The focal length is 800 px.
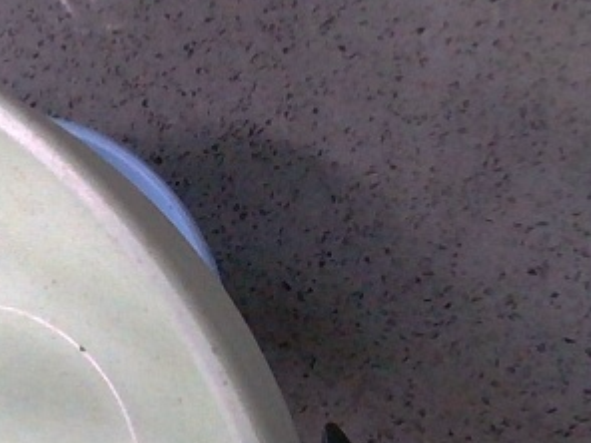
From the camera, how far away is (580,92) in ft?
0.854

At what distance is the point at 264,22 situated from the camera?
0.278m

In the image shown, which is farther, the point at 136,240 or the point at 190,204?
the point at 190,204

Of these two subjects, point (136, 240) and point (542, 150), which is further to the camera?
point (542, 150)

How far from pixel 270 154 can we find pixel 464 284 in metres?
0.074

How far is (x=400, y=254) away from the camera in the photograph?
0.251 m

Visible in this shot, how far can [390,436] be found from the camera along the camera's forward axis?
236mm

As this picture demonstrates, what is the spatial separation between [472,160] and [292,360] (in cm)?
8.4

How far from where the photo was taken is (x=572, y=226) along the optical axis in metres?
0.249

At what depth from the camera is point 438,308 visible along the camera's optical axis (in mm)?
245

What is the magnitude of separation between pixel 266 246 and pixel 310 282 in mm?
18

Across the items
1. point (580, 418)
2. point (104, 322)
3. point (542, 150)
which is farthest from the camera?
point (542, 150)

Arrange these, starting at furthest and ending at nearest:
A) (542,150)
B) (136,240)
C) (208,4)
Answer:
(208,4) > (542,150) > (136,240)

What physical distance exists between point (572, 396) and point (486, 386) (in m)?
0.024

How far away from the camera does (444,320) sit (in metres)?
0.244

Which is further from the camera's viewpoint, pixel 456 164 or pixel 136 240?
pixel 456 164

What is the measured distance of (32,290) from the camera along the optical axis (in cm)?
12.9

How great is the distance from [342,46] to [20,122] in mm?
211

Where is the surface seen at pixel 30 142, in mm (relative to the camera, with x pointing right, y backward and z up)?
(-24, -71, 7)

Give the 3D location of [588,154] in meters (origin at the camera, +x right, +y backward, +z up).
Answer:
(0.089, -0.254, 0.020)

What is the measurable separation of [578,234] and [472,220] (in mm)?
31

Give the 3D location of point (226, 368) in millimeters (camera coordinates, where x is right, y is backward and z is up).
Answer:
(-6, -72, -13)

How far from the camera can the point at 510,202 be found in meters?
0.252
